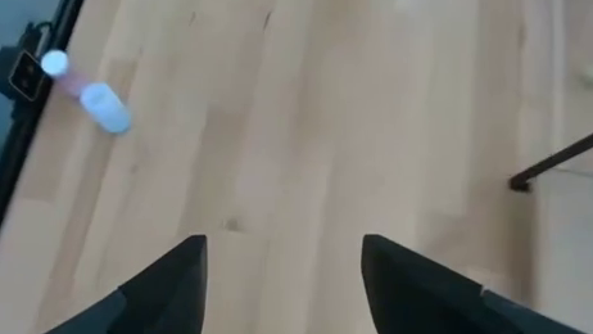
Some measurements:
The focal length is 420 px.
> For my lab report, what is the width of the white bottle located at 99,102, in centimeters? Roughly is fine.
The breadth of the white bottle located at 99,102 is about 3 centimeters.
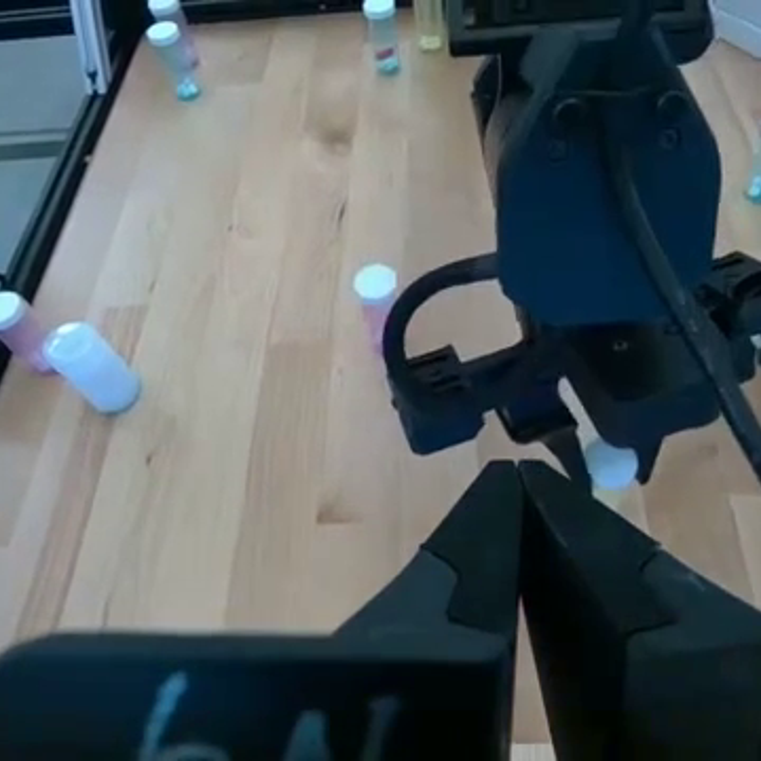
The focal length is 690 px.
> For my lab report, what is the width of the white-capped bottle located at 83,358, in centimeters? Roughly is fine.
The breadth of the white-capped bottle located at 83,358 is about 3 centimeters.
